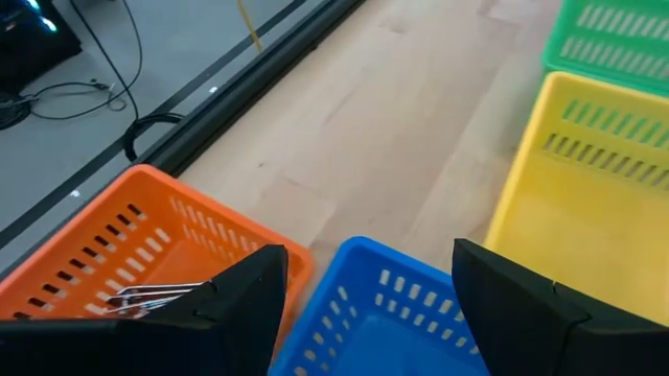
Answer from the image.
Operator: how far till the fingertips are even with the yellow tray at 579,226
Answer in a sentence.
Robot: Measured along the approach axis, the fingertips are short of the yellow tray at 579,226 by 8.7 cm.
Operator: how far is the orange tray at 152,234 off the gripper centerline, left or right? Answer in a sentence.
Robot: The left-right offset of the orange tray at 152,234 with respect to the end effector is 11.5 cm to the left.
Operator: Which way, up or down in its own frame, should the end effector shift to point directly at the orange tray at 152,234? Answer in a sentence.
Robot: In gripper coordinates, pointing straight at the orange tray at 152,234 requires the gripper to move down.
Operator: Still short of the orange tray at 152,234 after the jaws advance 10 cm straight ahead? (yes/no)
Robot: no
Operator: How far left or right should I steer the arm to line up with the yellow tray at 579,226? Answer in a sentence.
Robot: The lateral move that lines the hand up with the yellow tray at 579,226 is 13.6 cm to the right.
